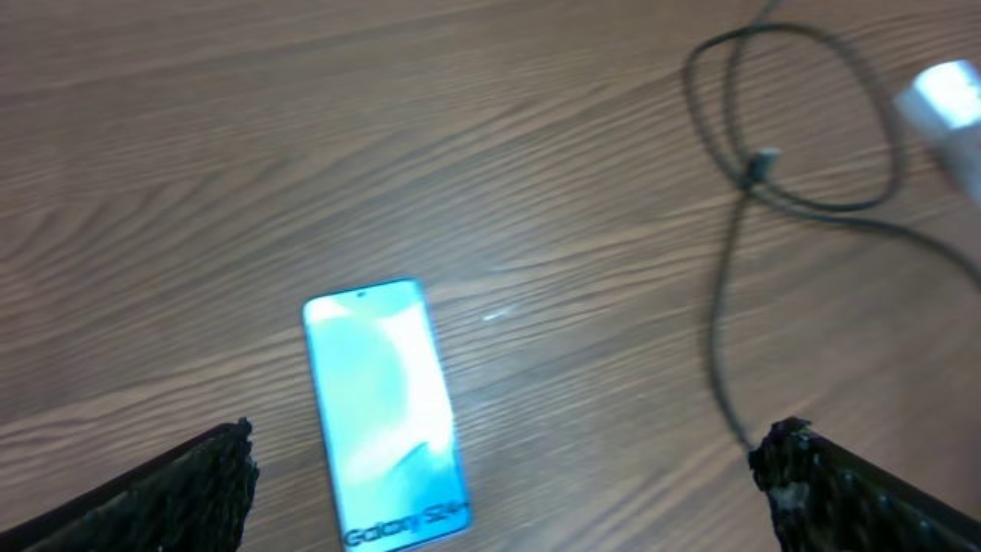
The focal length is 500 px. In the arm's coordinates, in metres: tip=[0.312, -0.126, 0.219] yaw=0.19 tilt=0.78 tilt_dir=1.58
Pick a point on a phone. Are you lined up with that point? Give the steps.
Phone: at (383, 397)
Going straight down, the gripper lands at: (426, 438)
Error right in the picture ≈ -0.027 m
Error up in the picture ≈ 0.024 m
Picture right, in the arm's axes = (cos(yaw), sin(yaw)) = (cos(0.19), sin(0.19)) = (0.982, 0.189)
Picture up, in the arm's axes = (-sin(yaw), cos(yaw)) = (-0.189, 0.982)
Move = error right · picture right + error up · picture up = -0.027 · (0.982, 0.189) + 0.024 · (-0.189, 0.982) = (-0.031, 0.018) m
Goal = tip + move = (0.312, -0.126) + (-0.031, 0.018) = (0.281, -0.108) m
Length of the move = √((-0.031)² + 0.018²) = 0.036 m
Lined up (within 0.02 m)? 0.036 ≥ 0.02, so no
